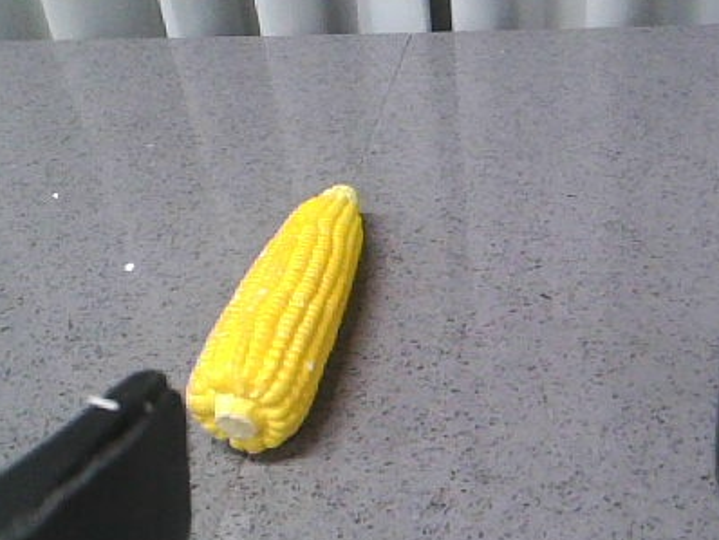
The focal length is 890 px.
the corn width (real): 4.8 centimetres
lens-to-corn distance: 35.1 centimetres
